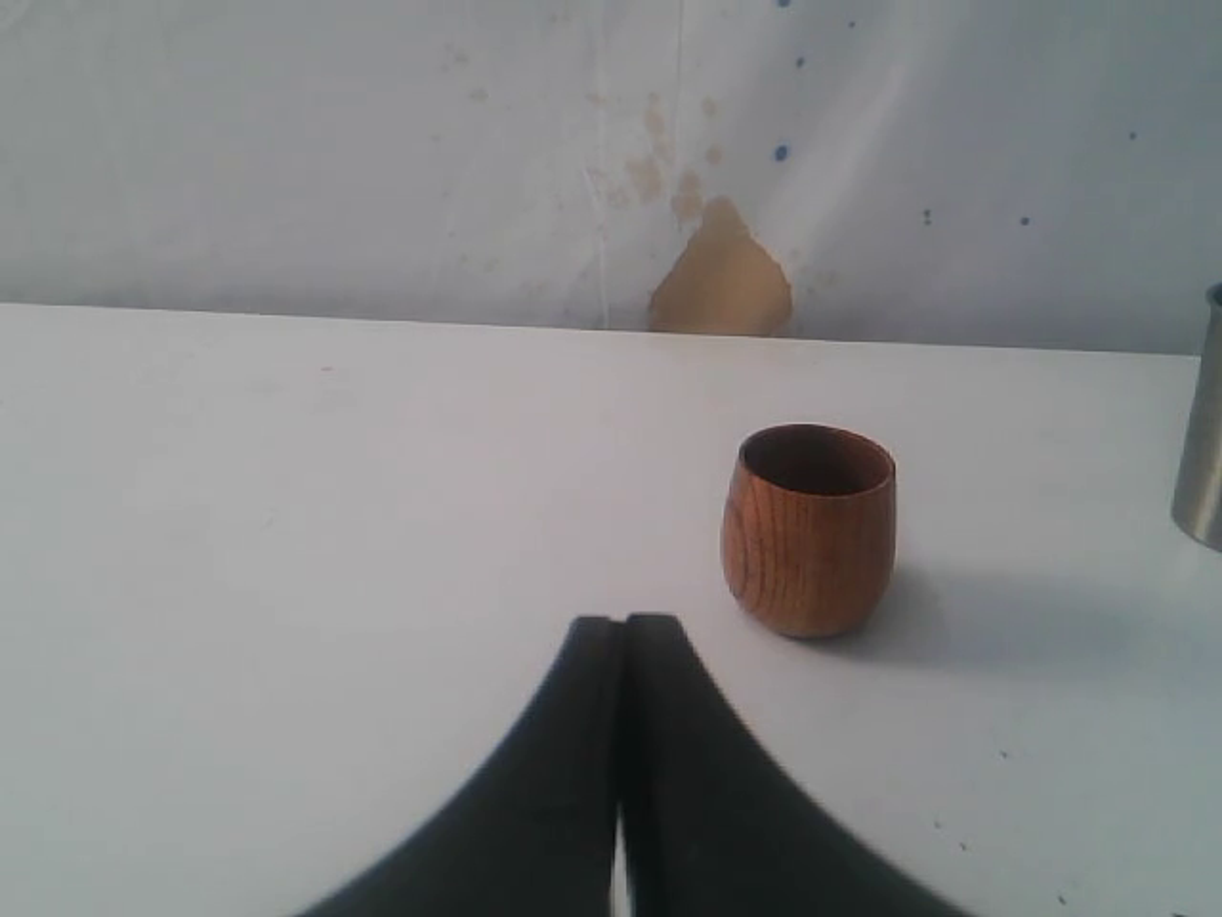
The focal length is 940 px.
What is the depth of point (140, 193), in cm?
75.7
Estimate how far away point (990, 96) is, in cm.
66.7
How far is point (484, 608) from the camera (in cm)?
43.2
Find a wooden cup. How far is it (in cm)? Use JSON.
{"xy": [808, 526], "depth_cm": 38.1}
